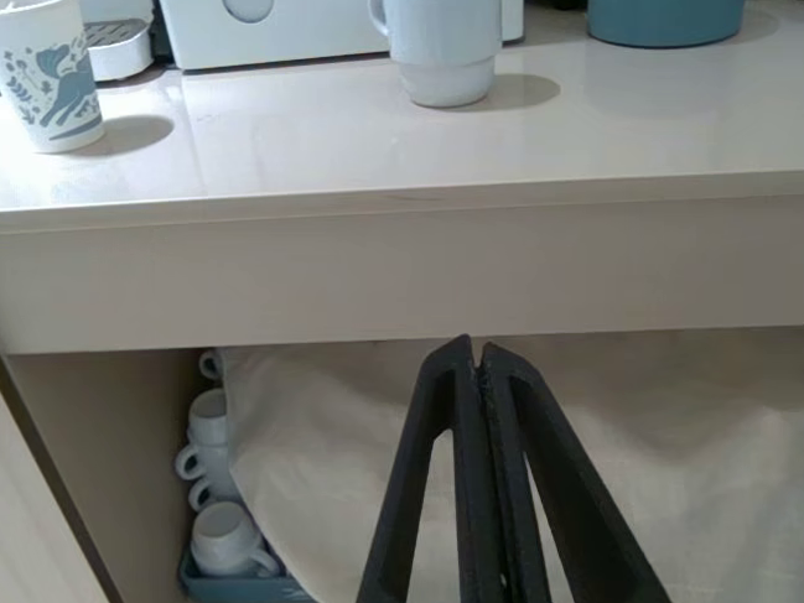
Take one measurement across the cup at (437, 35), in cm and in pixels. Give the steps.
True size ≈ 7.1 cm
Edges: (389, 39), (500, 32)
Size in pixels = √((500 - 389)² + (39 - 32)²) = 111 px
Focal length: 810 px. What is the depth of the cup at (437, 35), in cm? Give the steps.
Distance = focal length · true size / size in pixels = 810 · 7.1 / 111 = 51.8 cm
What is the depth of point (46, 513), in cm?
61.6
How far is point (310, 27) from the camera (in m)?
0.622
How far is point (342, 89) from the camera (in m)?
0.585
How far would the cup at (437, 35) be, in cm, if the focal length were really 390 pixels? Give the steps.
Distance = focal length · true size / size in pixels = 390 · 7.1 / 111 = 24.9 cm
